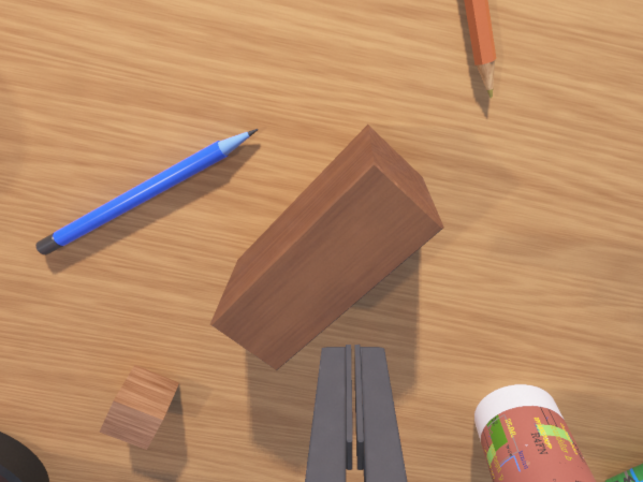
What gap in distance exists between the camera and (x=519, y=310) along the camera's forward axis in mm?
232

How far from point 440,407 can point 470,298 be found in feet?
0.247

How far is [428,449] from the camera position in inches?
11.07

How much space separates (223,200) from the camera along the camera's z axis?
21.3 centimetres

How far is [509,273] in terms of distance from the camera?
0.730ft

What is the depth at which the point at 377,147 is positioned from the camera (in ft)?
0.558

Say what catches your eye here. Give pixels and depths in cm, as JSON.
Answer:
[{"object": "pen", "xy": [142, 193], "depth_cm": 20.5}, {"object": "block", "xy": [326, 250], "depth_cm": 16.2}]

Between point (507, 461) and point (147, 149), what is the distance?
222 millimetres

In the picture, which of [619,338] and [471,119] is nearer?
[471,119]

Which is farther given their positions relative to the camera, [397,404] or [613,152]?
[397,404]

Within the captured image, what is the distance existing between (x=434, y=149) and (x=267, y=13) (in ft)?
0.281

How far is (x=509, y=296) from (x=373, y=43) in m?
0.136

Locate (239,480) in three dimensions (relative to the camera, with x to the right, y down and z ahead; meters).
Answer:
(-0.053, 0.157, 0.303)

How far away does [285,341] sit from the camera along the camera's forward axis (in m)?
0.182

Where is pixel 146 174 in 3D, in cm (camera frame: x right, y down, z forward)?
(-7.8, -3.0, 20.9)

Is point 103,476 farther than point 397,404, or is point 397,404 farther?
point 103,476

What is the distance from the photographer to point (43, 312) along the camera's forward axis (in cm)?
24.8

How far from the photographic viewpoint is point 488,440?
241 millimetres
